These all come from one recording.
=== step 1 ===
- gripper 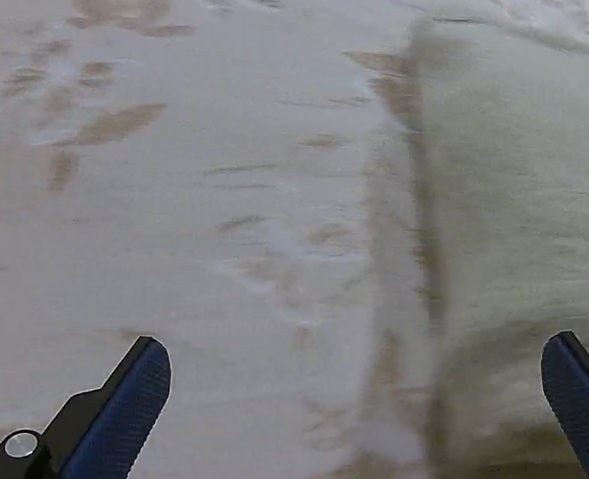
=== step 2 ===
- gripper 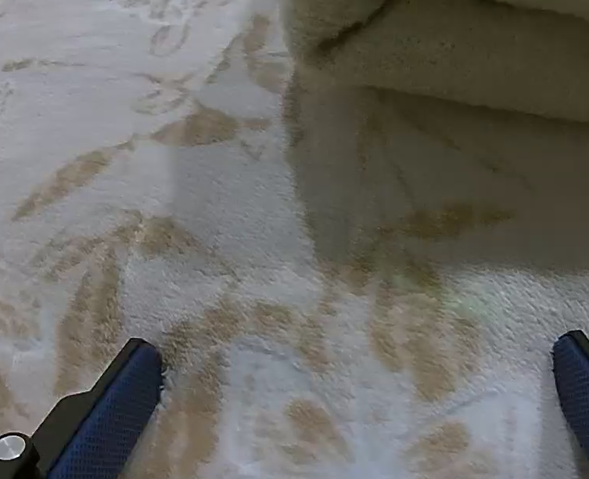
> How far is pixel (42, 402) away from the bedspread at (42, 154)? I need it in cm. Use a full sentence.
Pixel (42, 402) and the bedspread at (42, 154) are 8.6cm apart.
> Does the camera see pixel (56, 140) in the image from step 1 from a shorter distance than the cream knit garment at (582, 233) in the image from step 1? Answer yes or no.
No.
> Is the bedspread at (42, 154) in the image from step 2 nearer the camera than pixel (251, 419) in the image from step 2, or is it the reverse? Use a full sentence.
Comparing the bedspread at (42, 154) in the image from step 2 with pixel (251, 419) in the image from step 2, the nearer to the camera is pixel (251, 419) in the image from step 2.
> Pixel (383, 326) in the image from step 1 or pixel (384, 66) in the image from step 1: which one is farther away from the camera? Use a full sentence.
From the camera's viewpoint, the farther of pixel (383, 326) in the image from step 1 and pixel (384, 66) in the image from step 1 is pixel (384, 66) in the image from step 1.
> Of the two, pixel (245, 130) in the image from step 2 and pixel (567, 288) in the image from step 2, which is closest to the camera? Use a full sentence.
In the depth comparison of pixel (245, 130) in the image from step 2 and pixel (567, 288) in the image from step 2, the closer one is pixel (567, 288) in the image from step 2.
